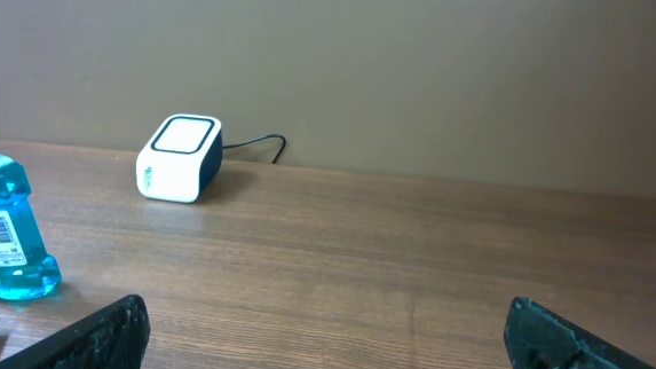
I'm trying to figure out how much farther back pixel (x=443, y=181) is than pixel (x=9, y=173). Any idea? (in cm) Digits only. 34.7
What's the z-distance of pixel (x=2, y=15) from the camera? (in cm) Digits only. 58.3
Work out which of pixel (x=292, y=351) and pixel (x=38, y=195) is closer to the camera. pixel (x=292, y=351)
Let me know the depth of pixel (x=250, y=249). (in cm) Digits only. 43.2
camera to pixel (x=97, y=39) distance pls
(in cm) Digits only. 58.9
